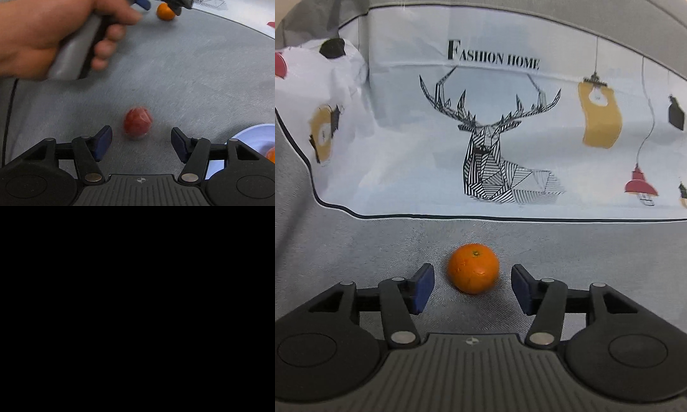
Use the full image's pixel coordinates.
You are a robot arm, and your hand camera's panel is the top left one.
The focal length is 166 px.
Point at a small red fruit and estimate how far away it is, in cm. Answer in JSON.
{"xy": [137, 122], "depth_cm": 15.6}
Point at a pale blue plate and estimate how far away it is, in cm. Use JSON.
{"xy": [253, 133], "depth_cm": 15.2}
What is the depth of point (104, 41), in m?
0.144
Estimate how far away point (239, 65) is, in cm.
23.0
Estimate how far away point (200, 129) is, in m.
0.178
